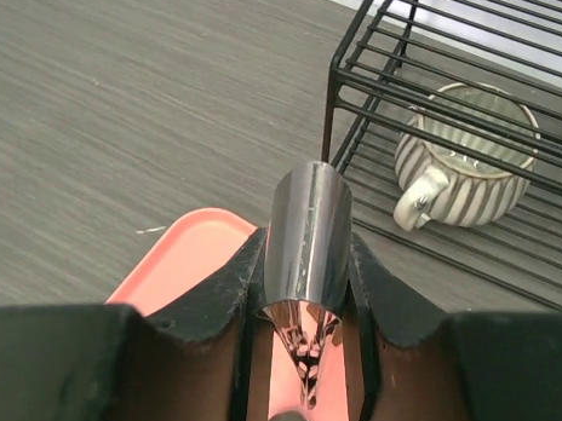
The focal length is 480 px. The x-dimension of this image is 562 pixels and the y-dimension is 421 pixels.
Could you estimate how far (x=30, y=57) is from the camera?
0.484 m

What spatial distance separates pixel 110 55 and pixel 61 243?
20.7cm

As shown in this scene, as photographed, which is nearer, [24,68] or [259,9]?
[24,68]

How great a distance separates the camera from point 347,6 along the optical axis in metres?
0.511

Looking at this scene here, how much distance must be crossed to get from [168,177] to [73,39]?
20.8 centimetres

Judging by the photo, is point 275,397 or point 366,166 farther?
point 366,166

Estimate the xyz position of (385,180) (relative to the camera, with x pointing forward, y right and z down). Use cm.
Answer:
(39.6, 8.9, -2.5)

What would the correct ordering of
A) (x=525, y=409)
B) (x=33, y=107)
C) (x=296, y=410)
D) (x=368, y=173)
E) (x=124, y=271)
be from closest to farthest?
(x=525, y=409) < (x=296, y=410) < (x=124, y=271) < (x=368, y=173) < (x=33, y=107)

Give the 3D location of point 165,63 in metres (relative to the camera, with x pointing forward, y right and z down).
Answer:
(0.475, -0.115, -0.147)

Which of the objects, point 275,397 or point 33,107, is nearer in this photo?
point 275,397

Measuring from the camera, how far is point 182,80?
464 mm

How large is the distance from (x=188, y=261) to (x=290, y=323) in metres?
0.275

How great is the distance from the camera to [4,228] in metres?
0.393

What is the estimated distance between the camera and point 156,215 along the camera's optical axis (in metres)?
0.393

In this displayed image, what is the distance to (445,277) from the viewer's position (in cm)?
36.0

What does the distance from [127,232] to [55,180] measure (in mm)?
85

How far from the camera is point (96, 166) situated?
418 millimetres

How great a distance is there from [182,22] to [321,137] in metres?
0.210

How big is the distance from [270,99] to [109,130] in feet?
0.488

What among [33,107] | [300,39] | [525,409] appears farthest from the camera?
[300,39]

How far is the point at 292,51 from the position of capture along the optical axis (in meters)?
0.479

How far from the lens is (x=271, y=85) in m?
0.458

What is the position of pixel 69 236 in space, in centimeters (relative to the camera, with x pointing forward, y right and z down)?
(38.7, -16.6, 2.0)
